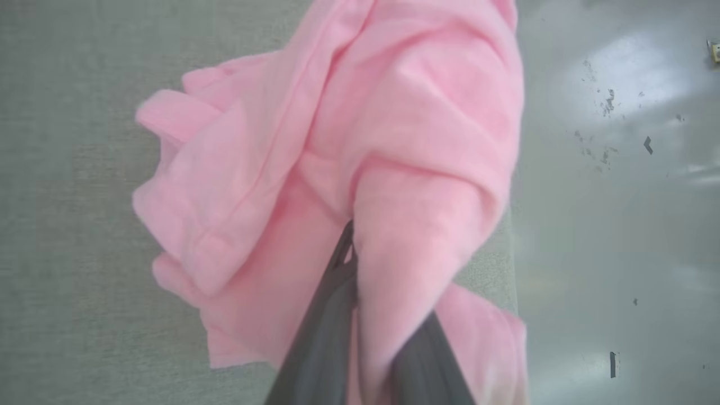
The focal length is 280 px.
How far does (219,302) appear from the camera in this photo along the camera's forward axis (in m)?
0.114

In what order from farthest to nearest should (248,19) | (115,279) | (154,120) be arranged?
(248,19) > (115,279) > (154,120)

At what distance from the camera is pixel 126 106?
0.153 metres

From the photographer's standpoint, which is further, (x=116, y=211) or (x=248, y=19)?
(x=248, y=19)

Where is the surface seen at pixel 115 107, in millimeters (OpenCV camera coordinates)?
(-137, -52, 151)

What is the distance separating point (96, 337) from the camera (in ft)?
0.446

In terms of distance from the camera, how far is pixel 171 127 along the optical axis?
120 millimetres

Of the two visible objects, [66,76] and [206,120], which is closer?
[206,120]

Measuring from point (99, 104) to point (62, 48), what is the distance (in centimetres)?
4.0

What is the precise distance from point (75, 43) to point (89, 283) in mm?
135

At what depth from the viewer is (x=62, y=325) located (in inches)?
5.19

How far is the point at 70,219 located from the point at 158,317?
0.223ft

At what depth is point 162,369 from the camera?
0.473ft

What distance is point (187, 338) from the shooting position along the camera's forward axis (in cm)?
14.9

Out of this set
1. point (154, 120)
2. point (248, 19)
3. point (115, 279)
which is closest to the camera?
point (154, 120)

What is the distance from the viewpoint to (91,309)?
0.448ft

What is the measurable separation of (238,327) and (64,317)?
0.330ft

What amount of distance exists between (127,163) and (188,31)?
9.0 centimetres

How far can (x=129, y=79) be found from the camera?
15.5 centimetres

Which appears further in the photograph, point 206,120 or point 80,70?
point 80,70

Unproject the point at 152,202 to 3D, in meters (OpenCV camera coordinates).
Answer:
(-0.083, 0.001, 0.109)

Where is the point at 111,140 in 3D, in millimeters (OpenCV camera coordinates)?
(-137, -33, 148)

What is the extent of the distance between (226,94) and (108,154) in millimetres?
79
